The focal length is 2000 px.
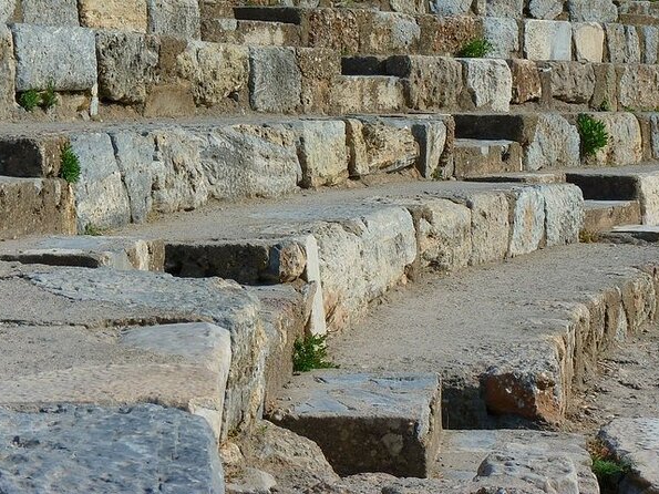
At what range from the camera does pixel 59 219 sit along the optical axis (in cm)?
824

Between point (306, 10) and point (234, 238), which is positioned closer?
point (234, 238)

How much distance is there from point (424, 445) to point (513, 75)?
12.0m

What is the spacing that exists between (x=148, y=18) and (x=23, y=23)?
320 cm

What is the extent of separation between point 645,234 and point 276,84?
2684 mm

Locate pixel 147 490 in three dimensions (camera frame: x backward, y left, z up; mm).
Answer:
(-3269, 298, -398)

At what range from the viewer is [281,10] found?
16102mm

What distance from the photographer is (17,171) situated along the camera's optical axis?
8.36 meters

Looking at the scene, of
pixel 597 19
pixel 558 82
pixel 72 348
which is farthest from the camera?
pixel 597 19

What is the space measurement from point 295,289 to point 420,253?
300 cm

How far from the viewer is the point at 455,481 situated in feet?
18.4

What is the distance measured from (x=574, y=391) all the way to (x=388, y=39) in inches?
377

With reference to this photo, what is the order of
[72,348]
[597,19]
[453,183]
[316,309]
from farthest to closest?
1. [597,19]
2. [453,183]
3. [316,309]
4. [72,348]

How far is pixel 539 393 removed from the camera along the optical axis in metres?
7.51

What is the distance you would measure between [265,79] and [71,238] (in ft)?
19.3

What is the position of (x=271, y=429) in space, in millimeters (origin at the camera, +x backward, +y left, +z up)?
(-5886, 170, -537)

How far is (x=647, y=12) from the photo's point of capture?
2710 centimetres

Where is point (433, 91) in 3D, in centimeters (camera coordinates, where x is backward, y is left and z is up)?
(-1631, -85, 127)

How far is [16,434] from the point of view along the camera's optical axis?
12.1ft

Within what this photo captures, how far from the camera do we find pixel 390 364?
7675 mm

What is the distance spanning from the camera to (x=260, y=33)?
15212mm

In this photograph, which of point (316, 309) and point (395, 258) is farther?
point (395, 258)

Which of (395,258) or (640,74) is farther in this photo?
(640,74)
